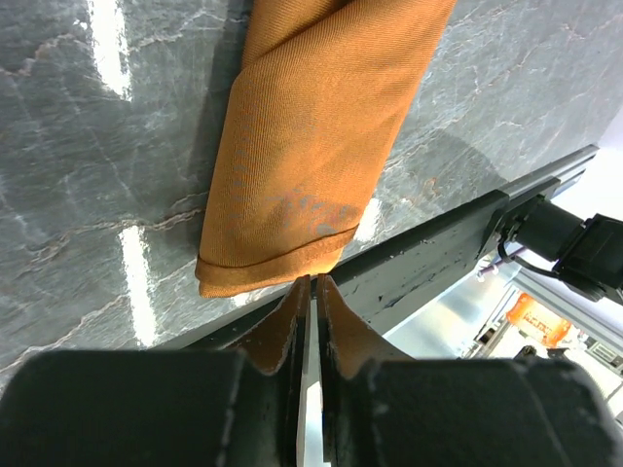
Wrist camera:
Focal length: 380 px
> How far apart are pixel (195, 78) and pixel (241, 83) in real space, point to point?
roughly 1.4 centimetres
> Pixel (261, 353) vs pixel (195, 78), which is nearer the lens?
pixel (261, 353)
> At what distance from the camera does pixel (241, 83) appear?
roughly 10.8 centimetres
